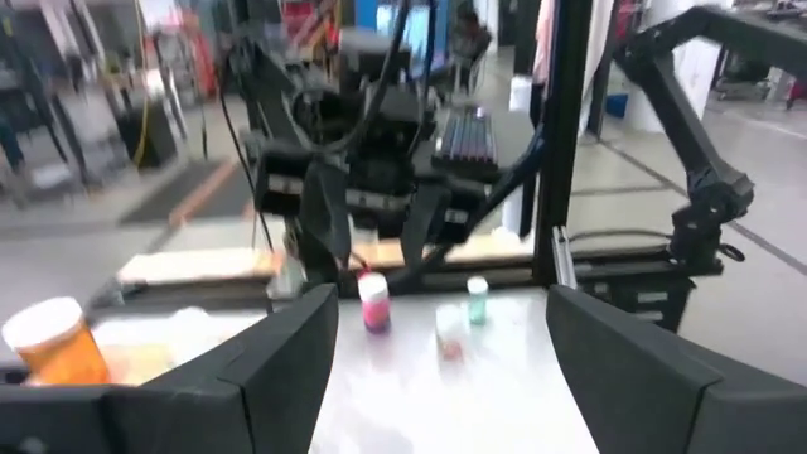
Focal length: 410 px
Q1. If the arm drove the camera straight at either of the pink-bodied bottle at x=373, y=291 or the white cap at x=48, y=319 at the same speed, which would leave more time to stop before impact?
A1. The pink-bodied bottle

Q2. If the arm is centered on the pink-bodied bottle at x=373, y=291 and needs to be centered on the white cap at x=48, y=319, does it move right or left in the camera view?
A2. Left

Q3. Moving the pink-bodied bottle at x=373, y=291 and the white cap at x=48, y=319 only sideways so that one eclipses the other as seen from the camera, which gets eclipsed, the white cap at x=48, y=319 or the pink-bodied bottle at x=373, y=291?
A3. The pink-bodied bottle

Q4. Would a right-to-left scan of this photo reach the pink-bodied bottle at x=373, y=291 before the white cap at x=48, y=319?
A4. Yes

